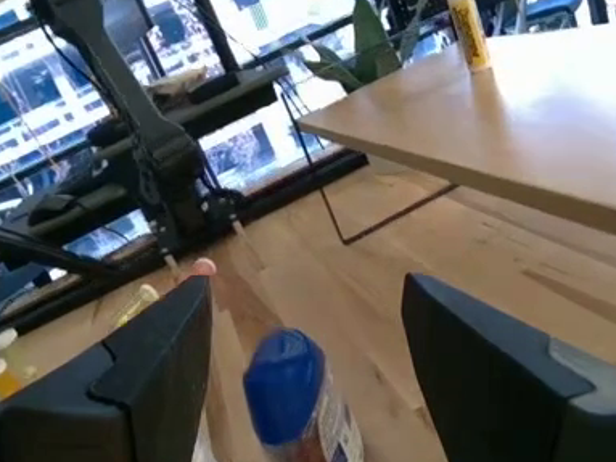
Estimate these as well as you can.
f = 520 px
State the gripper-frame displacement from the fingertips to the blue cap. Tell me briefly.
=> The blue cap is 0cm left, 12cm down and 12cm forward.
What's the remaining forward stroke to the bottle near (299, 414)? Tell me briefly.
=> Estimated 11cm.
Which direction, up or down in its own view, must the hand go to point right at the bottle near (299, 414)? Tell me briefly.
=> It's down.
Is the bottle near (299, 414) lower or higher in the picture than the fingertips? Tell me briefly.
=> In the picture, the bottle near (299, 414) appears lower than the fingertips.
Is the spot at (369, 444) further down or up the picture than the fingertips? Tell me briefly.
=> The spot at (369, 444) is further down in the picture.
